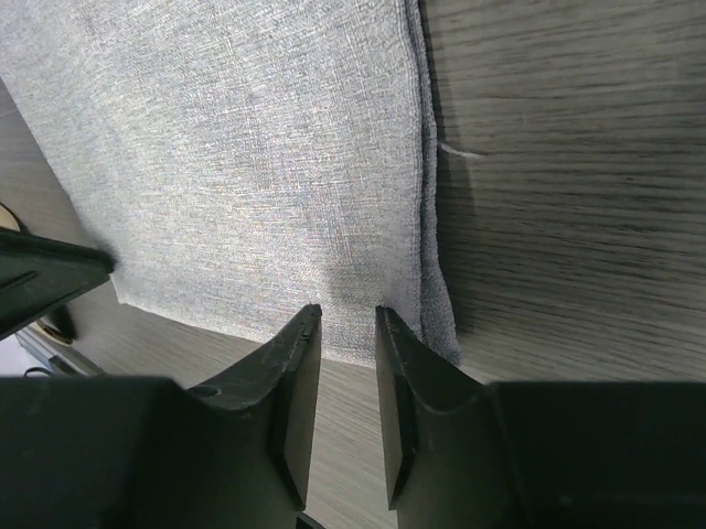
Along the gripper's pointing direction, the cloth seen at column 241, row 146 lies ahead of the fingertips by 5.2 cm.
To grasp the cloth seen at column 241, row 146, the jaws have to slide left.
